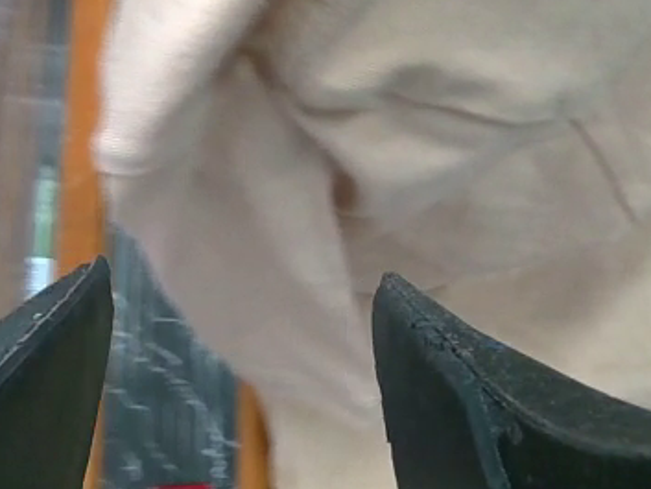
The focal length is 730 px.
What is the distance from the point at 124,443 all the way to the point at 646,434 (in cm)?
39.4

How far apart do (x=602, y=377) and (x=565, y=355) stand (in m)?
0.020

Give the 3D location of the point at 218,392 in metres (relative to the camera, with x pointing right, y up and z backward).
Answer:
(-0.063, -0.086, -0.424)

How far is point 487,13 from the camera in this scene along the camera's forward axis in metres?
0.159

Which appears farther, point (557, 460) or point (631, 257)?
point (631, 257)

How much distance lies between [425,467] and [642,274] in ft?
1.056

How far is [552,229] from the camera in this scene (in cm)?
25.6

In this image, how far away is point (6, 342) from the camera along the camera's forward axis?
99 millimetres

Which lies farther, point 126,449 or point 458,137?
point 126,449

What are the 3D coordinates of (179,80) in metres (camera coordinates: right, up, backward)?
(-0.028, 0.031, -0.134)

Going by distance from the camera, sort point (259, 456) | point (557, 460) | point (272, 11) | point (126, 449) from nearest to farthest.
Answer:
point (557, 460) < point (272, 11) < point (259, 456) < point (126, 449)

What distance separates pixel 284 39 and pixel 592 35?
81 mm

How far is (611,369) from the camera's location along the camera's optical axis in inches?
15.13

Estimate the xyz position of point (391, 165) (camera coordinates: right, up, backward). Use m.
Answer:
(0.015, 0.018, -0.167)

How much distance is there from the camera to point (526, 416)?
7.9 centimetres

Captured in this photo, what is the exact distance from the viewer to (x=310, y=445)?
402 millimetres

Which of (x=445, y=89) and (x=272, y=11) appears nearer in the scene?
(x=272, y=11)

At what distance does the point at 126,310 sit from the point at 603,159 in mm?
302

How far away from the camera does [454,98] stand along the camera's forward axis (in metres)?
0.163

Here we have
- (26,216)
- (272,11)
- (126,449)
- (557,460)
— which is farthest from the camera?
(126,449)

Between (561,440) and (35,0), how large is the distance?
33.0 cm

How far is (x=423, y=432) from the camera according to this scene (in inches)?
4.28

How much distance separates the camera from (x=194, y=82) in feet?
0.444
